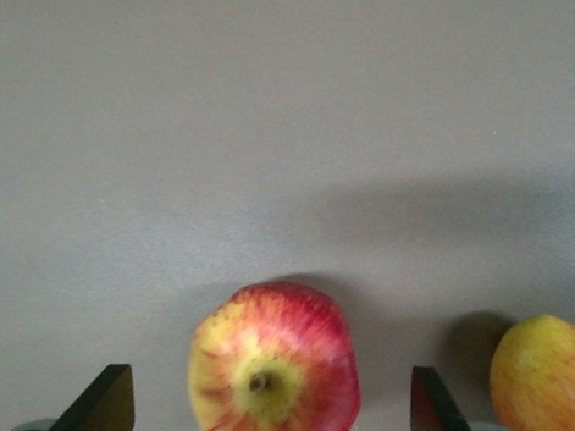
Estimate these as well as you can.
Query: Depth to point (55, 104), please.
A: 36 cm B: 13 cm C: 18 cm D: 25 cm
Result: D
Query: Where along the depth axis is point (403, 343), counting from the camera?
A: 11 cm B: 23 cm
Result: B
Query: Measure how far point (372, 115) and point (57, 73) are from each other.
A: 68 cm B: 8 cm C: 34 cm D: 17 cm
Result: D
